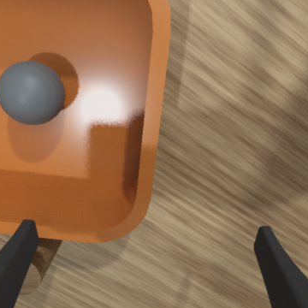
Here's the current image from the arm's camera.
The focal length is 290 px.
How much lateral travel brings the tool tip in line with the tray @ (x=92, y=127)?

It comes to 0.037 metres to the left.

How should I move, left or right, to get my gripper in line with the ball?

Left, I think.

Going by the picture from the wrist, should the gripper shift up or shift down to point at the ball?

Direction: up.

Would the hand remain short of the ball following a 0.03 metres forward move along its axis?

Yes.

